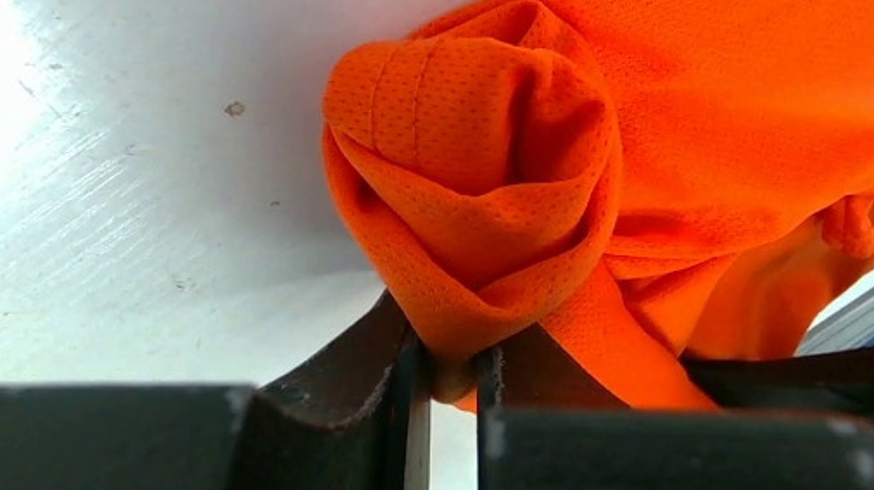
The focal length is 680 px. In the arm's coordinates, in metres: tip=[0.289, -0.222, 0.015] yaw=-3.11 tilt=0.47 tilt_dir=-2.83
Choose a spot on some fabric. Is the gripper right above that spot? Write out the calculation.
Fabric: at (650, 154)
Spot straight below the gripper: (449, 246)
Error right in the picture ~ 0.038 m
Error up in the picture ~ 0.028 m
Picture right, in the arm's axes = (cos(yaw), sin(yaw)) = (cos(-3.11), sin(-3.11)) = (-1.000, -0.032)
Picture up, in the arm's axes = (-sin(yaw), cos(yaw)) = (0.032, -1.000)
Move = error right * picture right + error up * picture up = 0.038 * (-1.000, -0.032) + 0.028 * (0.032, -1.000) = (-0.037, -0.029) m
Goal = tip + move = (0.289, -0.222) + (-0.037, -0.029) = (0.252, -0.251) m
Distance to move = sqrt((-0.037)**2 + (-0.029)**2) = 0.047 m
Lined up (within 0.02 m)? 0.047 >= 0.02, so no
